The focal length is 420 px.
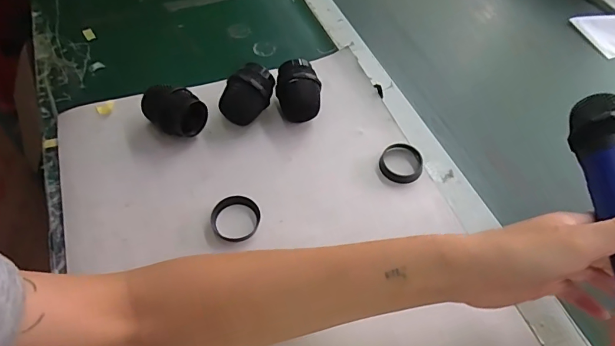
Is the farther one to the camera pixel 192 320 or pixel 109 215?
pixel 109 215

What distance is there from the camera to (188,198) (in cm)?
40.2

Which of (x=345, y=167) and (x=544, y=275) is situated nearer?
(x=544, y=275)

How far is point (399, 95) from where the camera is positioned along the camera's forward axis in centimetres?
50.2

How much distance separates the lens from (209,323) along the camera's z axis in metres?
0.278

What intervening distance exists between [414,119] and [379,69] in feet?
0.280

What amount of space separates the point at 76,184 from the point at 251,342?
0.792 feet

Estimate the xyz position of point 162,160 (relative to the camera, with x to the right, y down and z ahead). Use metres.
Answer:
(-0.149, -0.012, 0.434)

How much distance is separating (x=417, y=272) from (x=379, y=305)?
37 mm

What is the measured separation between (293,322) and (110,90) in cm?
34.3

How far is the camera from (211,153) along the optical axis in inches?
17.28

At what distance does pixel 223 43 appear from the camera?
1.768ft

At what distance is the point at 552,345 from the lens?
344 mm

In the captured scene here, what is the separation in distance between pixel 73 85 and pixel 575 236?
1.678 ft

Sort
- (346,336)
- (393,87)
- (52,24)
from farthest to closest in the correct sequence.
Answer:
(52,24)
(393,87)
(346,336)

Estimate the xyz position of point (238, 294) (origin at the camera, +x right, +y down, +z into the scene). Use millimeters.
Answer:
(-45, 80, 278)

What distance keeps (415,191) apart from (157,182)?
0.255 metres

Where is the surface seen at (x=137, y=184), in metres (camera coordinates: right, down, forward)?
(-0.165, 0.011, 0.412)

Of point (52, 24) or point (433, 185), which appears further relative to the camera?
point (52, 24)

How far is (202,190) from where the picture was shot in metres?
0.408

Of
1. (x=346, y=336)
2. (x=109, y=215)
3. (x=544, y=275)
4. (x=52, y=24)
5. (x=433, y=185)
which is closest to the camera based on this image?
(x=544, y=275)

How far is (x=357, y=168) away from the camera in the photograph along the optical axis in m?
0.432

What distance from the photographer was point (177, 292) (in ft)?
0.896
